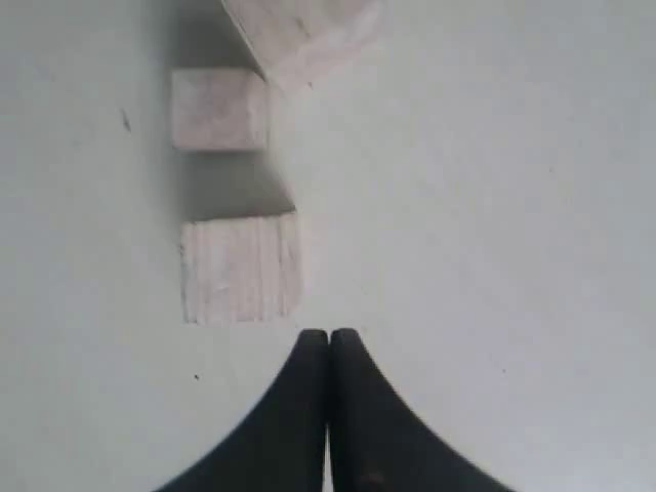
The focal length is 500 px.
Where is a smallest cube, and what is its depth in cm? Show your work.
Location: (217, 109)
Opposite edges: (170, 109), (268, 109)
Apparent size = 268 - 170 = 98 px
Real size ≈ 5.0 cm
Distance from the camera = focal length * real size / apparent size = 500 * 5.0 / 98 = 25.5 cm
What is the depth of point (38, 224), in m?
0.298
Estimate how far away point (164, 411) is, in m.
0.301
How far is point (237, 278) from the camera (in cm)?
23.4
